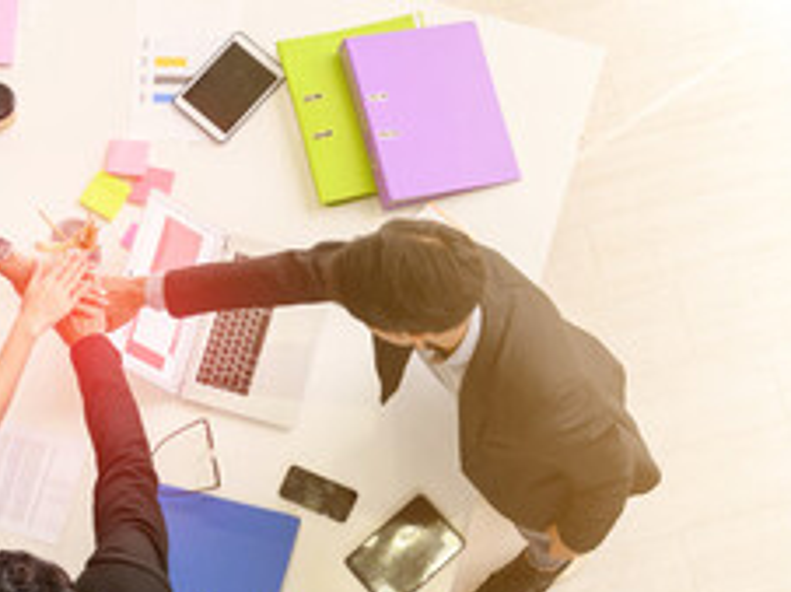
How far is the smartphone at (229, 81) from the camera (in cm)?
289.6
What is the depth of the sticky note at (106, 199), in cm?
283.4
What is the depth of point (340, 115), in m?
2.879
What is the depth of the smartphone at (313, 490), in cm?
269.5
